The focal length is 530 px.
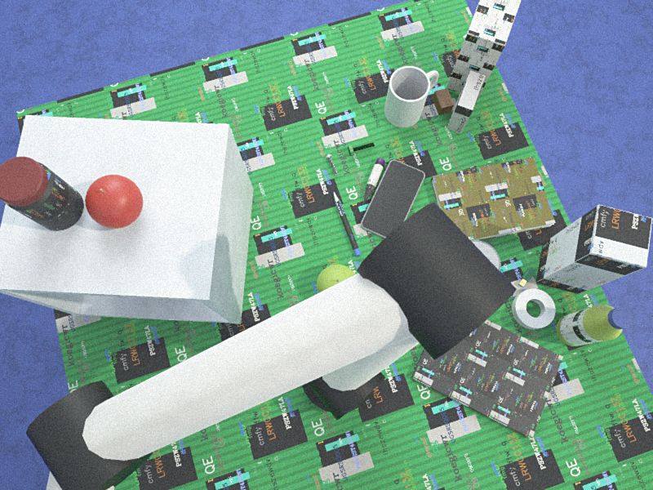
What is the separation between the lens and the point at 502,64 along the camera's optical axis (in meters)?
1.774

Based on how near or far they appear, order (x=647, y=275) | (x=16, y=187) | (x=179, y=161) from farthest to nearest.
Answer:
(x=647, y=275), (x=179, y=161), (x=16, y=187)

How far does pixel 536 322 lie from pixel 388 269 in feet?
1.784

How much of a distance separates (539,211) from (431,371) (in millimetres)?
344

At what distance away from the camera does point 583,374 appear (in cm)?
87.9

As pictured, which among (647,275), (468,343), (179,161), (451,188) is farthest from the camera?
(647,275)

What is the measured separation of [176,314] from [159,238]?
24.2cm

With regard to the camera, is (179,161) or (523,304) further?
(523,304)

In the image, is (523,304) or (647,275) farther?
(647,275)

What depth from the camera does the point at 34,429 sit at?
0.574m

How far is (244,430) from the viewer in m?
0.859

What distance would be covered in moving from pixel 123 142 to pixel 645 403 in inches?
35.66

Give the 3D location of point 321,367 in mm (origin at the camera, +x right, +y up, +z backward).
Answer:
(-5, -113, -487)

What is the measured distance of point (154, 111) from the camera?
3.329 ft

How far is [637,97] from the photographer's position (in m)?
1.738

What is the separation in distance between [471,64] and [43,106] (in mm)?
806

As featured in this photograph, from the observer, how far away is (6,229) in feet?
2.279

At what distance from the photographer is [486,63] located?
0.914 metres

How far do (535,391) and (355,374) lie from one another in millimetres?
371

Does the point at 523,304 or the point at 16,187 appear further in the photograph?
the point at 523,304

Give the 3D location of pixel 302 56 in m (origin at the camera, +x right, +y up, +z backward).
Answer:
(-0.048, 0.372, -1.045)

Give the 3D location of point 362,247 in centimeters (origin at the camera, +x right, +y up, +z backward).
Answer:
(6.5, -0.5, -94.0)

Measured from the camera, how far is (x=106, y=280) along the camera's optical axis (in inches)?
26.62
